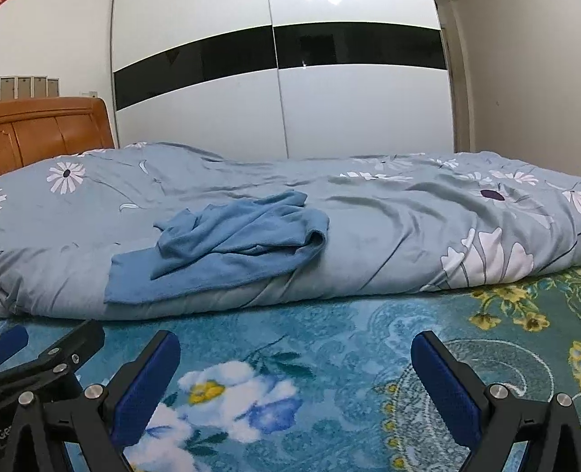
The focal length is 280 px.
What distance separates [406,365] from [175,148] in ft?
4.145

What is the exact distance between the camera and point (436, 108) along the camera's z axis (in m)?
1.373

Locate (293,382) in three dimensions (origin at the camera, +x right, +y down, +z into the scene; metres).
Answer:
(0.002, 0.109, 0.185)

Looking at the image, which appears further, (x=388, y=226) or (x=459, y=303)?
(x=388, y=226)

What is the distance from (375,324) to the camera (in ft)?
0.758

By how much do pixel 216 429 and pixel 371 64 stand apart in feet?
5.547

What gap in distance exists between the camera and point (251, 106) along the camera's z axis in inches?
56.05

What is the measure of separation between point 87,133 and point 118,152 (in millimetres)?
426

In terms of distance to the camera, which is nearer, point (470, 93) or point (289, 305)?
point (289, 305)

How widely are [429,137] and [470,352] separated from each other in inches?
62.93

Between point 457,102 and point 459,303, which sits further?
point 457,102

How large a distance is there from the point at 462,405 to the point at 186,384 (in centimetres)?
20.4

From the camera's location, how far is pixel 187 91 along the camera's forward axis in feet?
4.555

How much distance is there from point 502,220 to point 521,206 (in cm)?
9.3

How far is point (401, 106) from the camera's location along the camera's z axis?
1390mm

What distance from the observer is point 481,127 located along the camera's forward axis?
2.360 meters

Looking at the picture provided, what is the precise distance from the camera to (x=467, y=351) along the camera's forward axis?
17.5 cm

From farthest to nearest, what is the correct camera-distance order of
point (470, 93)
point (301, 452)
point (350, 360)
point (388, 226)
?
point (470, 93), point (388, 226), point (350, 360), point (301, 452)

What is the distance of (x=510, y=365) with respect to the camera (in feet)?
0.480

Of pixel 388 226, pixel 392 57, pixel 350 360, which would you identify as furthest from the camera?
pixel 392 57

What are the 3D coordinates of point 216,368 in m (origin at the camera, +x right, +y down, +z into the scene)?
(-0.063, 0.111, 0.207)

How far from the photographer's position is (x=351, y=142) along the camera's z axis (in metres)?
1.480

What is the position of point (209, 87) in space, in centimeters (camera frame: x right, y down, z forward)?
(-46.7, -86.4, 138.4)
